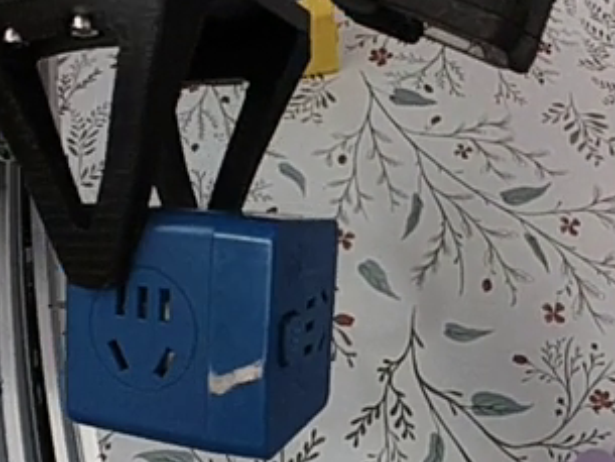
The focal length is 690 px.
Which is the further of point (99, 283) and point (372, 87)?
point (372, 87)

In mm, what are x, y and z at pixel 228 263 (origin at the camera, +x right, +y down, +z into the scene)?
(-18, 7, 159)

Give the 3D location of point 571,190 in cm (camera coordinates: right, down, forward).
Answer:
(16.8, -2.6, 41.6)

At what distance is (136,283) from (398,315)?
239 millimetres

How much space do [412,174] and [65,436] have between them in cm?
26.6

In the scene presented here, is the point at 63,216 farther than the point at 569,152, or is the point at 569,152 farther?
the point at 569,152

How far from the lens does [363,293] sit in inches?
15.46

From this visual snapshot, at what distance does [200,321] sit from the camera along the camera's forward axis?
16.0 cm

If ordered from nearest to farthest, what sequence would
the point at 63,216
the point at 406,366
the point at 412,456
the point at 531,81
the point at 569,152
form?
the point at 63,216 < the point at 412,456 < the point at 406,366 < the point at 569,152 < the point at 531,81

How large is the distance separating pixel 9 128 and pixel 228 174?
0.262ft

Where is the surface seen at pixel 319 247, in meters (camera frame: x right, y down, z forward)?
(0.003, 0.004, 0.189)

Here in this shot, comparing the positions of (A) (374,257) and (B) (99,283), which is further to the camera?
(A) (374,257)

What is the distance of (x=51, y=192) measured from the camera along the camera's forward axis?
162 millimetres

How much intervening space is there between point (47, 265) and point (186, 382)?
306 millimetres

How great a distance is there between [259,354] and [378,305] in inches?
9.32

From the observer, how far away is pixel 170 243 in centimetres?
16.2

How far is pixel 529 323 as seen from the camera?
14.53 inches

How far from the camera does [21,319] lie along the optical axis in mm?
410

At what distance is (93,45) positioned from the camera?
155mm

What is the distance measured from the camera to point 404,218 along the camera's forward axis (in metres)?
0.418

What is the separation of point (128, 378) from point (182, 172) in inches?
3.34

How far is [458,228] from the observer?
410mm

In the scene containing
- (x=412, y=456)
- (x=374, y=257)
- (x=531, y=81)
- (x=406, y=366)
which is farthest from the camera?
(x=531, y=81)
